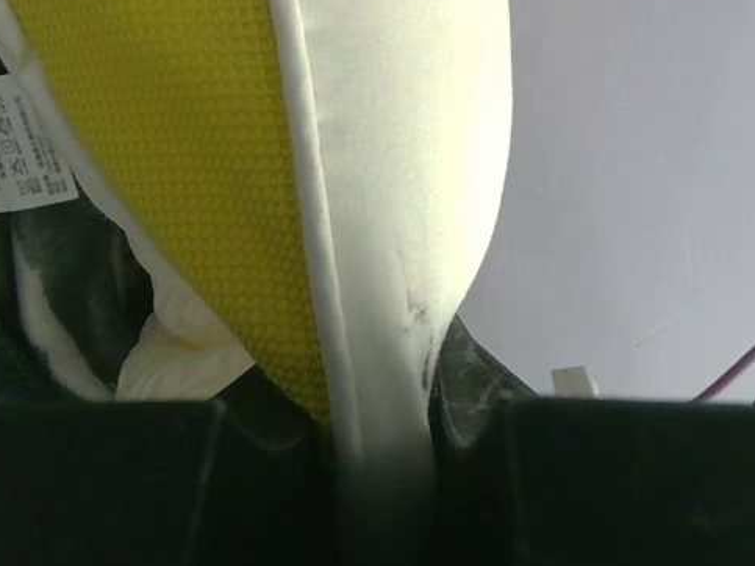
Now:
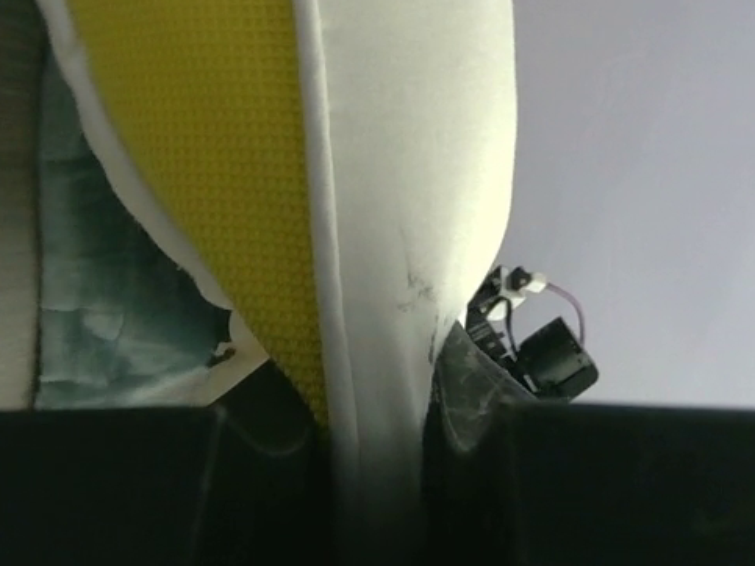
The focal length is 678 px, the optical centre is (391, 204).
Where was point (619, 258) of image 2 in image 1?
[700, 255]
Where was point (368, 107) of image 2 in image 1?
moved
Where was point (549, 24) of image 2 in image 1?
[593, 24]
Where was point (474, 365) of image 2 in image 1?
on the gripper
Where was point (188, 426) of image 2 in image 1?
on the gripper
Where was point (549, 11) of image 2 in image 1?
[591, 12]
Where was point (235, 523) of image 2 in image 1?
on the gripper
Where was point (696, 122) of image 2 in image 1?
out of view
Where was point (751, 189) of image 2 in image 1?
out of view
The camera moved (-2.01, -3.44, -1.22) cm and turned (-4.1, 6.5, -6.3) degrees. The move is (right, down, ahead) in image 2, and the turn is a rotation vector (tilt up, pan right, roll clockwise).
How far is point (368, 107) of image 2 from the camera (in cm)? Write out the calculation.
Match in image 1: it moved, so can't triangulate
Depth ≈ 9.5 cm
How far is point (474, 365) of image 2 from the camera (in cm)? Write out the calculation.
Match in image 1: it moves with the camera, so can't triangulate
Depth ≈ 9.1 cm
